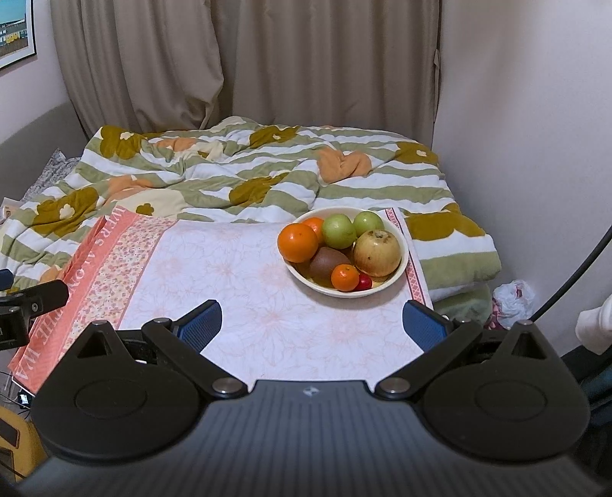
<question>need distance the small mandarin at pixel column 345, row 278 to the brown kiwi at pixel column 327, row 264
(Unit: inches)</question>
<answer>approx. 1.7 in</answer>
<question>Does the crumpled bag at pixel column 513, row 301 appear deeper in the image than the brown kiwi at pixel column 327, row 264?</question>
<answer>yes</answer>
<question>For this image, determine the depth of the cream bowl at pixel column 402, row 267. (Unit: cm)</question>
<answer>approx. 40.7 cm</answer>
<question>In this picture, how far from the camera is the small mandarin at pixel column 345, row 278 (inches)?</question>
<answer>approx. 14.6 in</answer>
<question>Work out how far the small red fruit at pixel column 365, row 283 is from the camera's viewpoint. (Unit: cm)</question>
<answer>approx. 38.7 cm</answer>
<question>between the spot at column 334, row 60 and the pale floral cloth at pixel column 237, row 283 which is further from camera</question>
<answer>the spot at column 334, row 60</answer>
